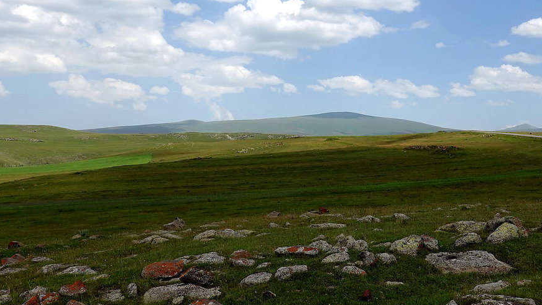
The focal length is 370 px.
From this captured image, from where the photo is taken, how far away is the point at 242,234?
35680mm

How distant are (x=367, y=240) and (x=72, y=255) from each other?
2481 cm

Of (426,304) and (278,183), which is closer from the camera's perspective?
(426,304)

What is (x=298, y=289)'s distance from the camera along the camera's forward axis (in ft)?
65.6

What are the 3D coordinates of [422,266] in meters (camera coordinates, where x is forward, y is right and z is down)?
(21.94, 9.01, 6.76)

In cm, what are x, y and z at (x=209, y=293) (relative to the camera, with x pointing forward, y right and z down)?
(2003, -317, 740)

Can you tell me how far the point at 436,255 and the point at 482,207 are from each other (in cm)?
2377

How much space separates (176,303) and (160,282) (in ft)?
10.7

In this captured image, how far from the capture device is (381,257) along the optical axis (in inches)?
910

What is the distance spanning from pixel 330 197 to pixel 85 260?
38910mm

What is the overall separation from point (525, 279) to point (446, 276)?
370 centimetres

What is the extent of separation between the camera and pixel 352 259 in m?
23.2

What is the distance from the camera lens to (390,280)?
20.5m

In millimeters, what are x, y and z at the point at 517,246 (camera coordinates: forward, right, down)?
(23281, 15744, 5973)

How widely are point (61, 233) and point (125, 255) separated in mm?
21349

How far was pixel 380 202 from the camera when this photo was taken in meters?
54.2

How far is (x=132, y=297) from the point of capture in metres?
20.6

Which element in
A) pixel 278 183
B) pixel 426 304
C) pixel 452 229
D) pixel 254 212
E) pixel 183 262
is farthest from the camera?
pixel 278 183

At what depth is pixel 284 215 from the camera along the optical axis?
156 ft

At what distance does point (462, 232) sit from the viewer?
2792cm

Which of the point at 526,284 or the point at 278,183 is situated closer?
the point at 526,284

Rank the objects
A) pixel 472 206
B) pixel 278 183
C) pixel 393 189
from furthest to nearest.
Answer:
pixel 278 183 → pixel 393 189 → pixel 472 206

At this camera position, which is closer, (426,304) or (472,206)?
(426,304)
